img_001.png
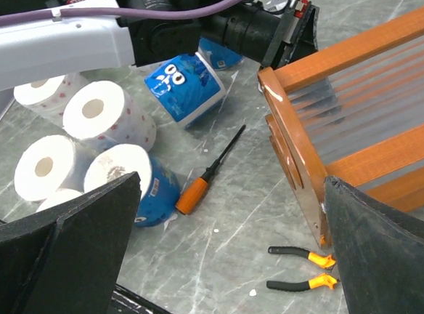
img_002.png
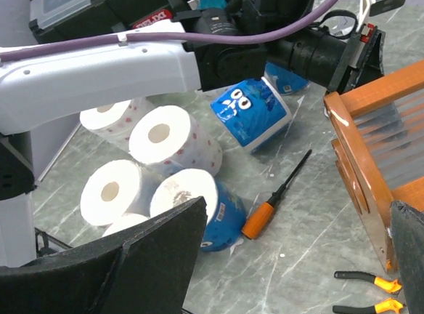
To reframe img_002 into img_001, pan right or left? right
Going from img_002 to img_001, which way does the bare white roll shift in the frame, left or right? left
